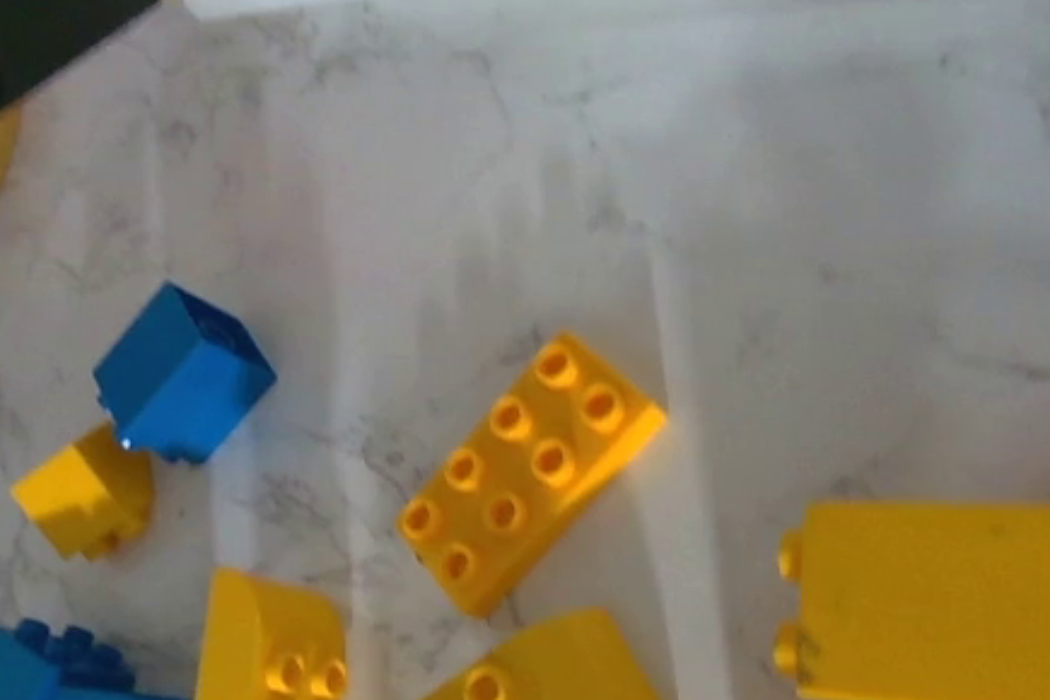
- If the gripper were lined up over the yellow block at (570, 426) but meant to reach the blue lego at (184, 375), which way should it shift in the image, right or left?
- Left
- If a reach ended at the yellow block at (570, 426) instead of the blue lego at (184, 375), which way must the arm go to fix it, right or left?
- Left
